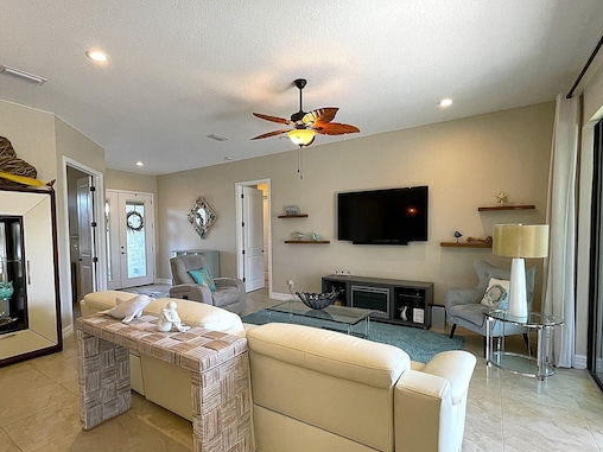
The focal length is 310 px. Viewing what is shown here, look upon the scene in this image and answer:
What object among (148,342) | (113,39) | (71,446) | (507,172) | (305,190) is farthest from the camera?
(305,190)

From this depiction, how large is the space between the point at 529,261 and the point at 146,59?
4486 millimetres

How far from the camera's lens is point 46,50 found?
2.27 meters

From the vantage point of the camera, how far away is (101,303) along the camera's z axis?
90.0 inches

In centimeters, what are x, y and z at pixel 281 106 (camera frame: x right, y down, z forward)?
(-24, -132, 358)

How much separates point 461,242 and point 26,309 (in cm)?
502

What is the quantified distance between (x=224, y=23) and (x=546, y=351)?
3.78 meters

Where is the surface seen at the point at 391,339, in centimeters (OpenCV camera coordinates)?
(102, 134, 365)

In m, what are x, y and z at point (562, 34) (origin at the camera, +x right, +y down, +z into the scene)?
(1.82, -1.33, 2.44)

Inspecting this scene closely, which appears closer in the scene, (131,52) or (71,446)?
(71,446)

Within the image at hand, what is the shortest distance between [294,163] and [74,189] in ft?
13.2

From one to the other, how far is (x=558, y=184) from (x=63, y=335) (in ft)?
18.0

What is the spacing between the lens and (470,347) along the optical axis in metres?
3.46

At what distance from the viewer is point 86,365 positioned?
6.18 feet

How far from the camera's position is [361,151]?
496 cm

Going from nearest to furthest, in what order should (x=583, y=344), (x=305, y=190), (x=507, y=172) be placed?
(x=583, y=344) → (x=507, y=172) → (x=305, y=190)

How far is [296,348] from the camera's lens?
1.38m

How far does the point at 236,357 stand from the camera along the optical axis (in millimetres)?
1458

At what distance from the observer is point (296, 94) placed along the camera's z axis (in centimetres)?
327

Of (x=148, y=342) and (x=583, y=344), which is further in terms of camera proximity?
(x=583, y=344)

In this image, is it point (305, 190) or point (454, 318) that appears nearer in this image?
point (454, 318)

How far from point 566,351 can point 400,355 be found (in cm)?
268

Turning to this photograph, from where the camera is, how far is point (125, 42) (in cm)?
224
